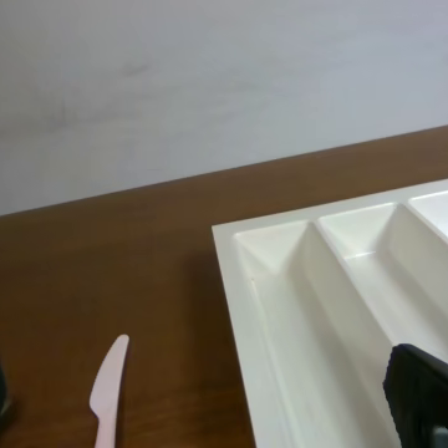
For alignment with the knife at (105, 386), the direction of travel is left.
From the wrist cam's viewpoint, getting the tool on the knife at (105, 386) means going down.
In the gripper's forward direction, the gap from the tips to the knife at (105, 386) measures 15.2 cm.
